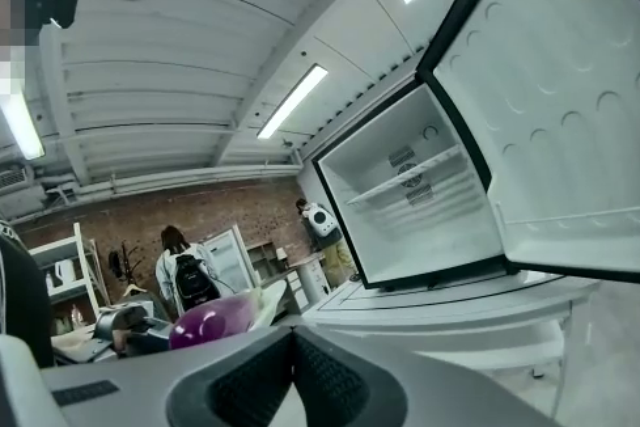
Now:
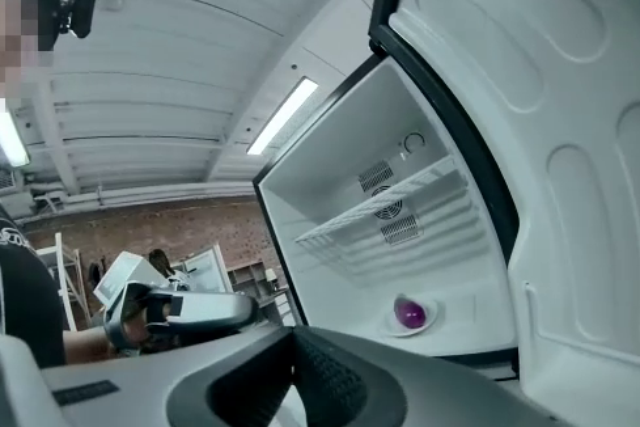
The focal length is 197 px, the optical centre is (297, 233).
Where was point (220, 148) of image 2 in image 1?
[230, 133]
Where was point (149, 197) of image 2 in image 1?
[162, 183]
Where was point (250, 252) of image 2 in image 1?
[260, 233]
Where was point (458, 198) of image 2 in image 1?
[461, 172]
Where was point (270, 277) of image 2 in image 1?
[280, 255]
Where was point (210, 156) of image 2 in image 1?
[220, 141]
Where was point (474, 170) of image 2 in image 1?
[471, 154]
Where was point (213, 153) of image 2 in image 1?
[224, 139]
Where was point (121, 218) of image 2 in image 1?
[134, 205]
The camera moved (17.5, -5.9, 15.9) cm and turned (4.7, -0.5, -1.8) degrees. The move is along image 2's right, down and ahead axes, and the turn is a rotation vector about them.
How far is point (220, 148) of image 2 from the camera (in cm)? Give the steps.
Same point in image 1: (230, 133)
Lens distortion: too large to triangulate
Depth by eye ≈ 241.2 cm
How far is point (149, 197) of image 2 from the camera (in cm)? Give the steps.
Same point in image 1: (162, 183)
Lens distortion: too large to triangulate
Depth by eye ≈ 234.1 cm
